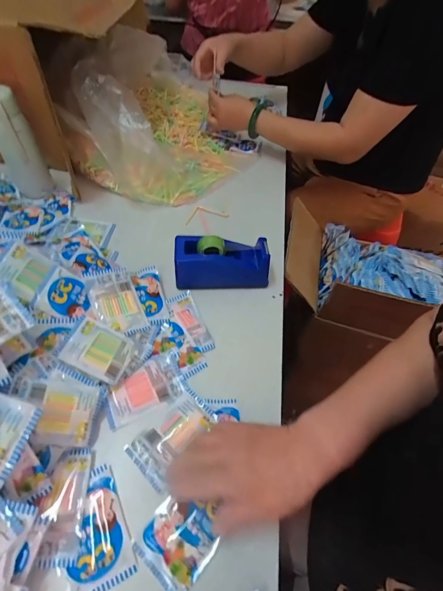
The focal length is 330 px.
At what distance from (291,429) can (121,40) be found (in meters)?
0.98

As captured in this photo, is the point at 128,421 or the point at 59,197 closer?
the point at 128,421

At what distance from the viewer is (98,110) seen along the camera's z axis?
1.945 feet

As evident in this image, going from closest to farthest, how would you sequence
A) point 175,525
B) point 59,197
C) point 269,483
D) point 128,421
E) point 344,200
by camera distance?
point 269,483 → point 175,525 → point 128,421 → point 59,197 → point 344,200

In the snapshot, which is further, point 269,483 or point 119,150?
point 119,150

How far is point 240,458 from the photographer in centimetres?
31.0

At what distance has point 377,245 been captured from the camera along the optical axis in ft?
2.52

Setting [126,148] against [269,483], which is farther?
[126,148]

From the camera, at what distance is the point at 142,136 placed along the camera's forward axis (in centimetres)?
56.6

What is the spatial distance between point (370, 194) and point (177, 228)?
0.49 meters

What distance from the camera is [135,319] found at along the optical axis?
45.3cm

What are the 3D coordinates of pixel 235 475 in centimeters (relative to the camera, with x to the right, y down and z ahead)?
(1.3, 16.5, 29.9)

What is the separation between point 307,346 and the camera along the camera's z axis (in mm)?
714

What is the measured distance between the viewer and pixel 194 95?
0.92 meters

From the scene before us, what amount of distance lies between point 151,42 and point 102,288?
2.440ft

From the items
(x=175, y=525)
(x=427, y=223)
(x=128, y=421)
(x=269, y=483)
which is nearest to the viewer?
(x=269, y=483)

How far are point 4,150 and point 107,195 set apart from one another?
0.19 m

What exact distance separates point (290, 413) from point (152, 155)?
2.846 ft

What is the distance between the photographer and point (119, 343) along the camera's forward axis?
425mm

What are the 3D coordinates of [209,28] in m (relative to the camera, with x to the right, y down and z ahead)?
(-0.054, -1.169, 1.425)

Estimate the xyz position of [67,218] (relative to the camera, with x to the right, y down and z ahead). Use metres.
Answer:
(-0.284, -0.142, 0.603)

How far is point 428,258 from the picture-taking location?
0.74m

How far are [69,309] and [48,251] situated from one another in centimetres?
8.9
